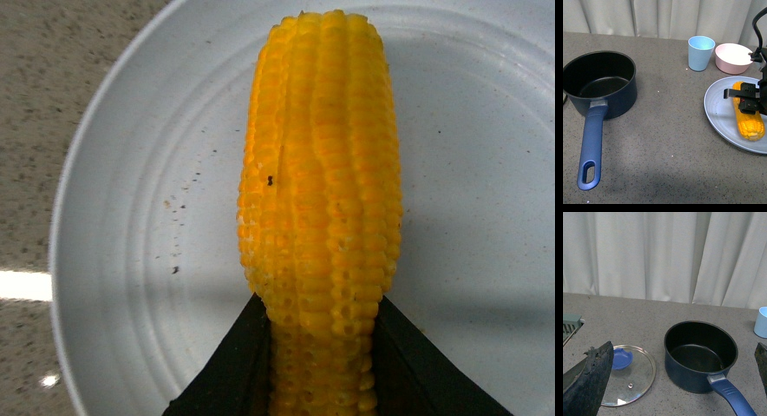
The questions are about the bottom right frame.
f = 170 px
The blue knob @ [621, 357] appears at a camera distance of 385 millimeters.
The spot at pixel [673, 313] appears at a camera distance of 647 millimeters.
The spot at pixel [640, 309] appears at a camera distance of 661 millimeters.
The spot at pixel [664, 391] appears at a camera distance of 371 millimeters.
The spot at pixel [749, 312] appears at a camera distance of 685 millimeters.
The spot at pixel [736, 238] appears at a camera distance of 577 millimeters.
